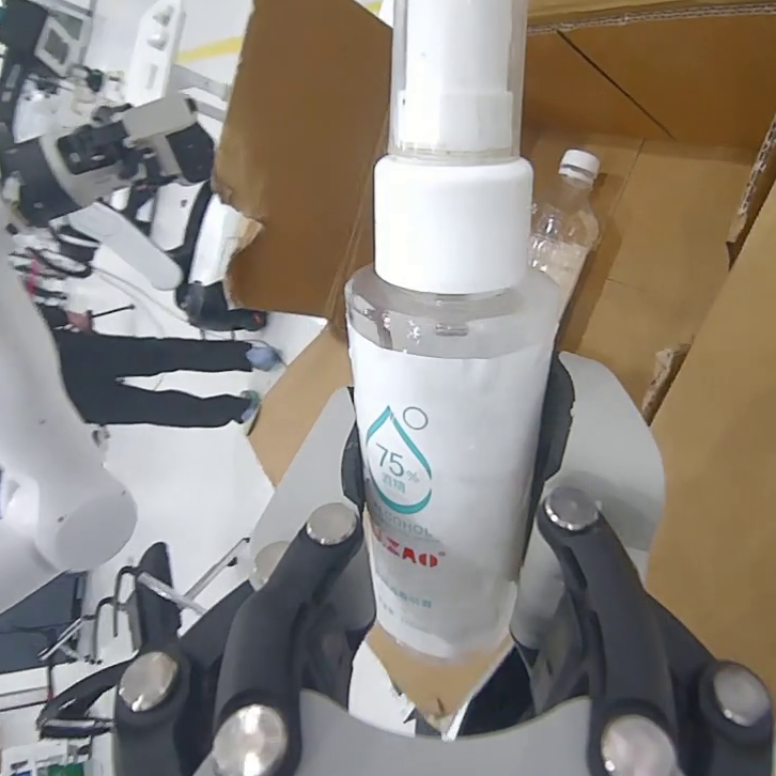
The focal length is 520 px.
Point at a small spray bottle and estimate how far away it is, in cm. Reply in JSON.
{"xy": [449, 319], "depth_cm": 8.7}
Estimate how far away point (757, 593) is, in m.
0.138
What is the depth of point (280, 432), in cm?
41.8
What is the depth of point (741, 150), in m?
0.319
